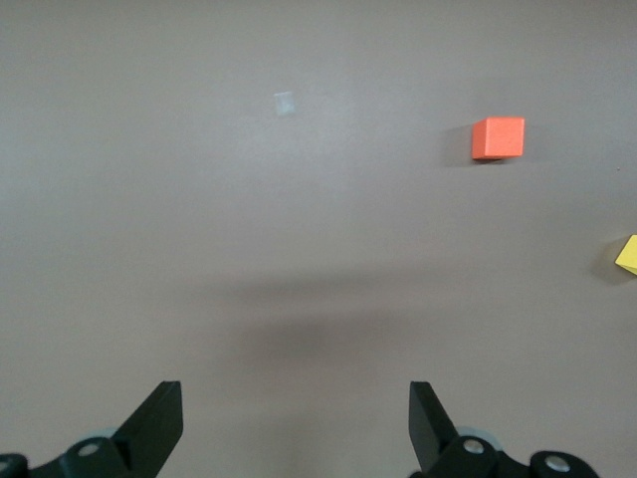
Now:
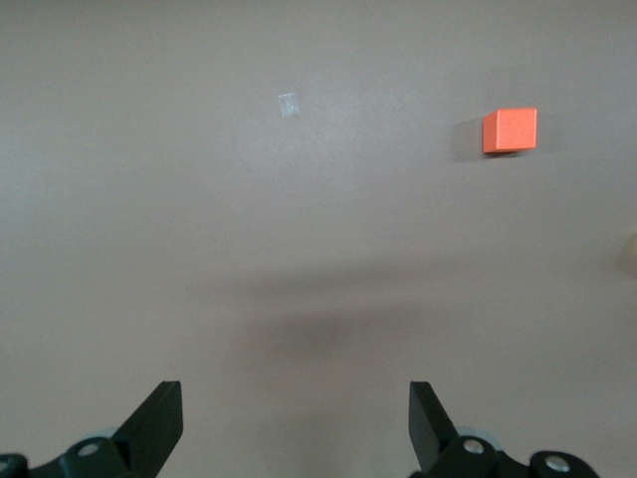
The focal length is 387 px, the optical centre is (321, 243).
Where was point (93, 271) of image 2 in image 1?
[77, 264]
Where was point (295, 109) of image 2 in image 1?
[290, 108]
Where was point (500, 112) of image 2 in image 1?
[489, 120]
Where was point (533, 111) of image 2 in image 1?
[521, 120]
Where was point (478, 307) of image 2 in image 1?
[463, 309]
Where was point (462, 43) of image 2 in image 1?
[455, 52]
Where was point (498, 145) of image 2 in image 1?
[486, 152]
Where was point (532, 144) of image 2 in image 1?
[519, 153]
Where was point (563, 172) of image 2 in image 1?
[547, 181]
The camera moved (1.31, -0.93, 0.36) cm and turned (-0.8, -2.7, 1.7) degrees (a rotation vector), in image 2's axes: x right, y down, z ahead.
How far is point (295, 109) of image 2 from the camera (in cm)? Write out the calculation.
Match in image 1: (290, 108)
Lens distortion: small
With the camera's turn undone = (290, 108) rotated by (0.8, 2.7, -1.7) degrees = (304, 103)
Disparity in x = 304 - 295 = 9 px, too small to triangulate
Depth by eye: about 52.7 cm
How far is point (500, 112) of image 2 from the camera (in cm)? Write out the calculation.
Match in image 1: (489, 120)
Lens distortion: small
With the camera's turn undone = (489, 120) rotated by (0.8, 2.7, -1.7) degrees = (508, 106)
Disparity in x = 508 - 500 = 8 px, too small to triangulate
Depth by eye: about 47.9 cm
